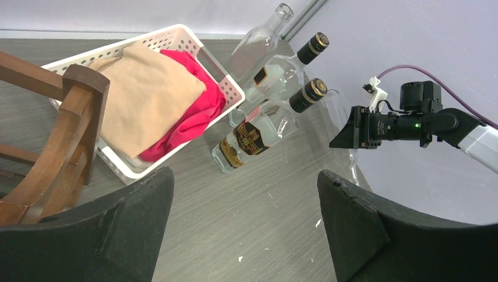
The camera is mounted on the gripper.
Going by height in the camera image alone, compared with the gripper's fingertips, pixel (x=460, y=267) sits lower.
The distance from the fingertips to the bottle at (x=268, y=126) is 255 mm.
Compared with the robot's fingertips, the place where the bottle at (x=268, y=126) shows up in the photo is higher.
